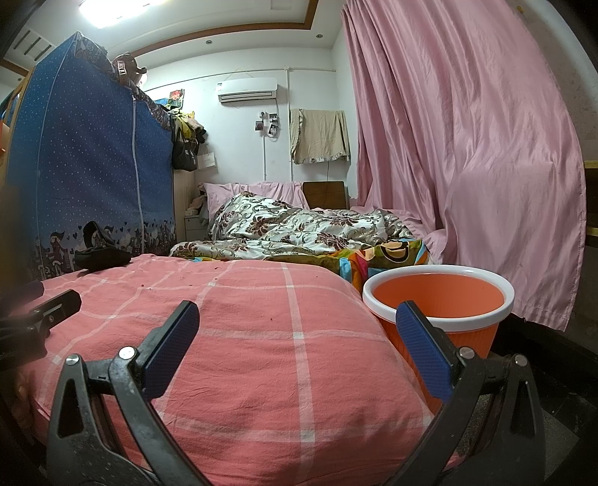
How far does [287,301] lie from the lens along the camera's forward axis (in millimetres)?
261

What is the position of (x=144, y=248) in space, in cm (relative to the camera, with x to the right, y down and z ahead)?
(-100.0, 6.7, 129.6)

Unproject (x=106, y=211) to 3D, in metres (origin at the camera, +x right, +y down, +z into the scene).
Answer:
(-1.003, -0.139, 0.914)

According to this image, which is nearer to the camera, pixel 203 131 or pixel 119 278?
pixel 119 278

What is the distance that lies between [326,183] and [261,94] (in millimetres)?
1487

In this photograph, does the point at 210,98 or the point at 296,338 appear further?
the point at 210,98

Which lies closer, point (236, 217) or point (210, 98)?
point (236, 217)

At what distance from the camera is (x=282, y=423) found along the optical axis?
0.118m

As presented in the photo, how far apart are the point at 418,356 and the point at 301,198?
268.0 cm

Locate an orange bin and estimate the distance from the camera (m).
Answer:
(441, 303), 0.410 m

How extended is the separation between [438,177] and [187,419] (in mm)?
1339

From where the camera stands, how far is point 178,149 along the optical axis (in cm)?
192.7

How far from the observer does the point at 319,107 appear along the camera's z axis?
277.0 cm

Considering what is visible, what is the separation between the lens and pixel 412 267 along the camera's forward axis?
0.459 m

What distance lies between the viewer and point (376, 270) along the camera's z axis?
2.591 ft

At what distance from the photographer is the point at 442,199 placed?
1.014 m

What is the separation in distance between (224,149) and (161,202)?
1412 millimetres

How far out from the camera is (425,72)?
814 mm
